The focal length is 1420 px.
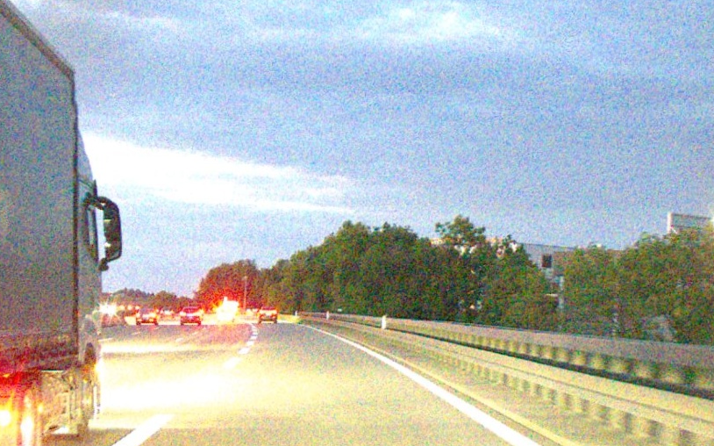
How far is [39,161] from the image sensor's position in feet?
44.0

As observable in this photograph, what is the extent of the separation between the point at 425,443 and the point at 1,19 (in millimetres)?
6612

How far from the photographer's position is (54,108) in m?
14.4

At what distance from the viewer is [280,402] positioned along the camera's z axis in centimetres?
2239

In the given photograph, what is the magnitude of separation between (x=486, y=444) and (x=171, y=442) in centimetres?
352

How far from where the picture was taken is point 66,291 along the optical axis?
14.9 m

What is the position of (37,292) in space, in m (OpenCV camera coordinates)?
(-2.96, 0.62, 13.10)

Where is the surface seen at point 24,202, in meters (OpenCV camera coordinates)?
(-2.94, -0.17, 12.55)

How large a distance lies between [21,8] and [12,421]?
11.4 feet

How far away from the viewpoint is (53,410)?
1435 cm

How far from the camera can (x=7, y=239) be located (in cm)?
1192

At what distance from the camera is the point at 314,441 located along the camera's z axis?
15927 millimetres

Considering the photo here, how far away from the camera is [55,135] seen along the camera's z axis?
14.5 m

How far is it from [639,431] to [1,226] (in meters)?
7.98

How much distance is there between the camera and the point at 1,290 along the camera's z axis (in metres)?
11.6

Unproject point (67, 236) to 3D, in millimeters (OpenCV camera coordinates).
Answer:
(-3088, 139, 15085)
